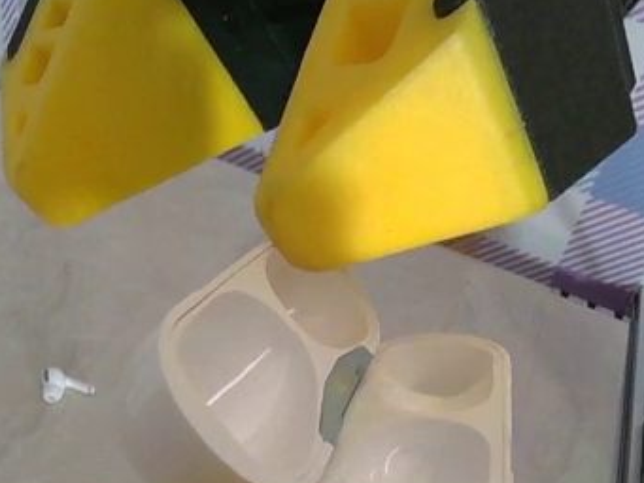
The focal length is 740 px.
Question: The spot at (357, 402) is how far from the camera, in cm?
Answer: Roughly 8.4 cm.

Question: Is the spot at (74, 240) at a shallower depth than the spot at (344, 129)?
Answer: No

Question: how far away is the spot at (629, 306) from the camera in this shot
(in cm)
Answer: Looks like 76.7 cm.

Question: How far is it from the spot at (629, 306) over to the spot at (36, 336), in cm?
Answer: roughly 57.7 cm

